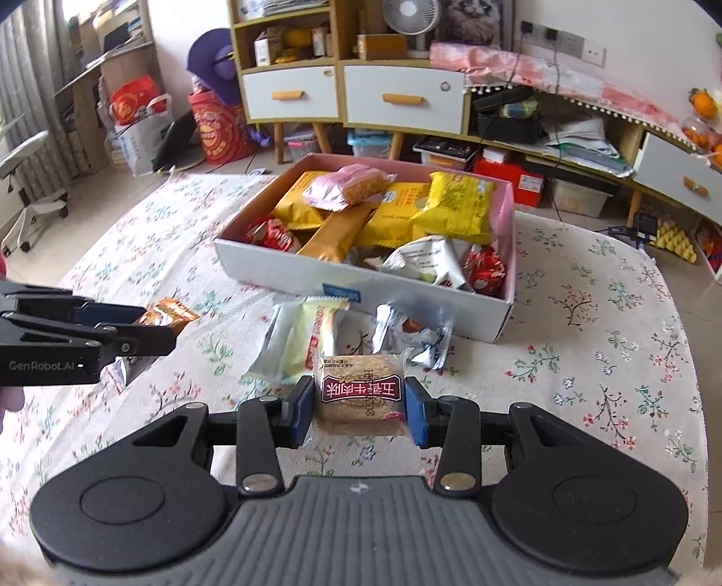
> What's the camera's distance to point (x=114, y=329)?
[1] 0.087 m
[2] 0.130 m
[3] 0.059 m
2
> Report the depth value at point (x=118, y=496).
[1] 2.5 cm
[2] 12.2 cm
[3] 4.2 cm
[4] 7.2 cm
3
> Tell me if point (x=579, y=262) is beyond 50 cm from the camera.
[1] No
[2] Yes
1
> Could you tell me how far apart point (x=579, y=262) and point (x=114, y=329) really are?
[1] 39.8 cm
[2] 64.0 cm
1
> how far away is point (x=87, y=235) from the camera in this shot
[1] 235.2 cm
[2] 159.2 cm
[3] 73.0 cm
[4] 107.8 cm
4
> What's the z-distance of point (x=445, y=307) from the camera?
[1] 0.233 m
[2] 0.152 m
1
